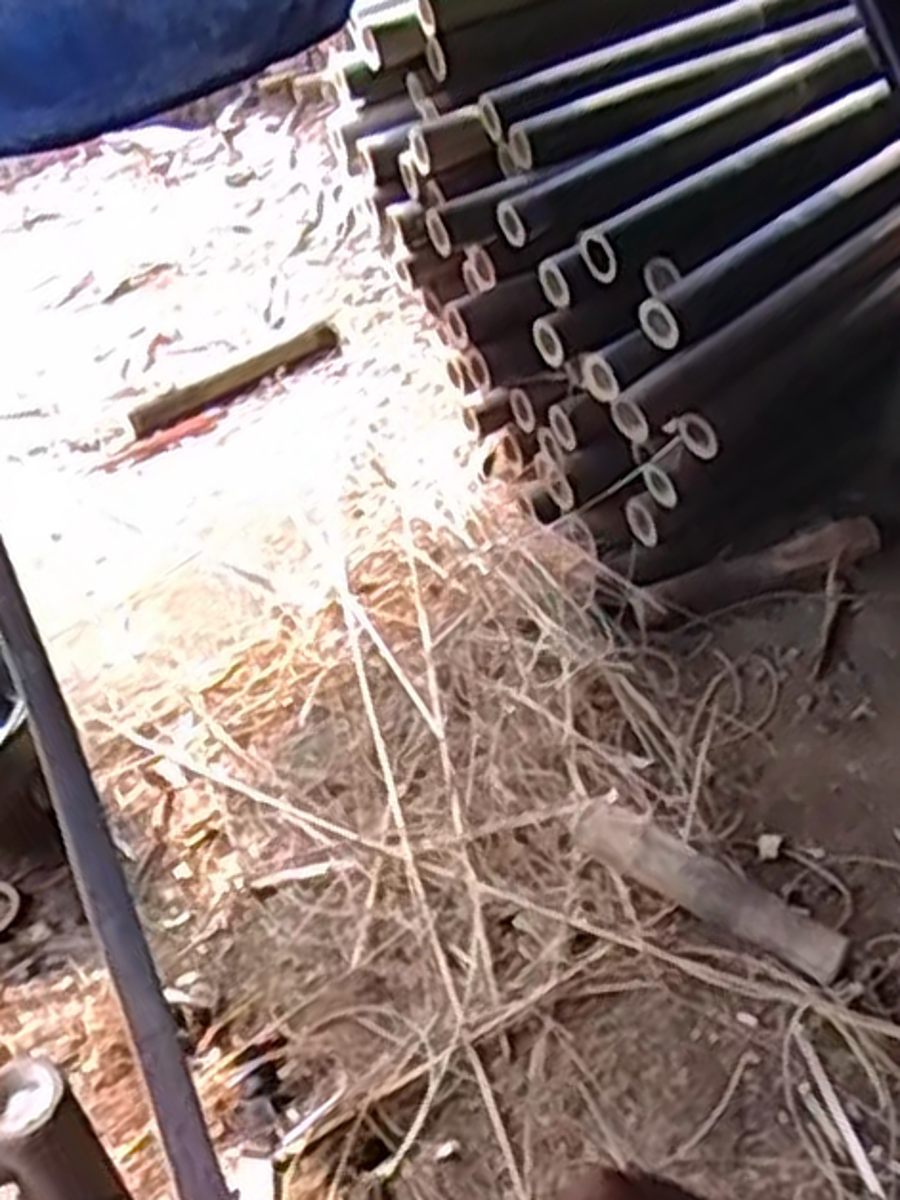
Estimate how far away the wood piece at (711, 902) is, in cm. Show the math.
Opposite edges: (577, 815), (842, 965)
True size ~ 38.4 cm
Size in pixels = sqrt((842 - 577)**2 + (965 - 815)**2) = 305 px
Focal length ~ 1310 px
Depth = focal length * true size / size in pixels = 1310 * 38.4 / 305 = 164.9 cm
